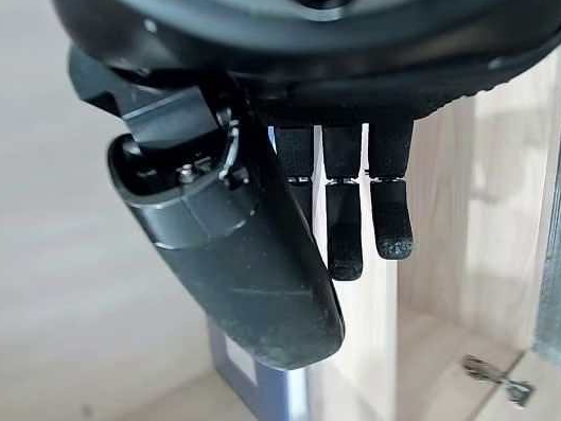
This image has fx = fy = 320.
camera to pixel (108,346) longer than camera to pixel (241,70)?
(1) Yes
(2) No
1
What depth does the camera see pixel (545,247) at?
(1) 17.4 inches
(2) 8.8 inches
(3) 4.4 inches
1
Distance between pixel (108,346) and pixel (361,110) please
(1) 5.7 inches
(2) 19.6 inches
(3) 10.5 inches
2
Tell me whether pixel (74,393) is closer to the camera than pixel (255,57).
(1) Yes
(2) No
2
